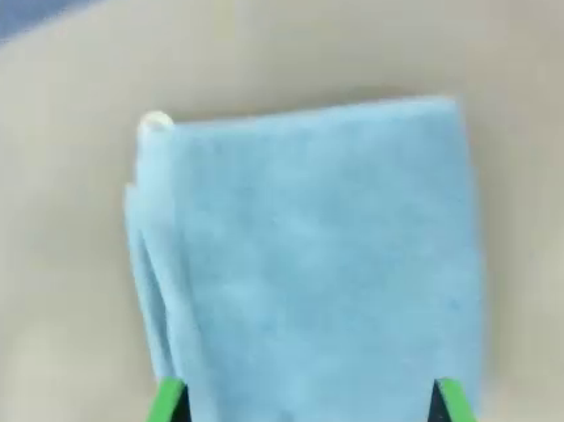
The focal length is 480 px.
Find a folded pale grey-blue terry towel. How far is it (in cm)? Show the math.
Position in the image: (311, 270)
Endpoints: (138, 298), (482, 258)
Size in the image = sqrt((482 - 138)^2 + (298 - 258)^2) = 346 px
Physical size ≈ 19.4 cm
Depth = focal length * physical size / size in the image = 480 * 19.4 / 346 = 26.9 cm
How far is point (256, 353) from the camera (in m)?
0.266
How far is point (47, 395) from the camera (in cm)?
28.5
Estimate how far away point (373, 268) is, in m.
0.250
